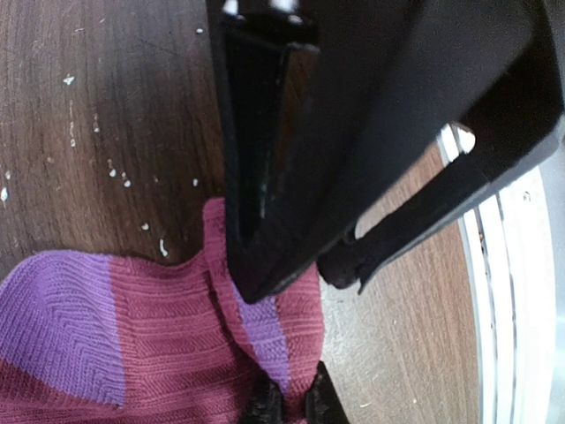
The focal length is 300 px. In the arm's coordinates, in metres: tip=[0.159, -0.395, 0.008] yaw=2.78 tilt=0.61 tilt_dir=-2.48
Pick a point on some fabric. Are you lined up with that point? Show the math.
Fabric: at (110, 339)
Going straight down, the gripper lands at: (286, 367)
Offset right in the image ~ -0.058 m
Offset up in the image ~ 0.017 m
Image right, in the arm's axes = (cos(yaw), sin(yaw)) = (cos(2.78), sin(2.78)) = (-0.935, 0.354)
Image up, in the arm's axes = (-sin(yaw), cos(yaw)) = (-0.354, -0.935)
Move = offset right * image right + offset up * image up = -0.058 * (-0.935, 0.354) + 0.017 * (-0.354, -0.935) = (0.048, -0.036) m
New position = tip + move = (0.159, -0.395) + (0.048, -0.036) = (0.207, -0.431) m
Distance to move = sqrt(0.048**2 + (-0.036)**2) = 0.060 m
Lined up (within 0.02 m)? 0.060 >= 0.02, so no
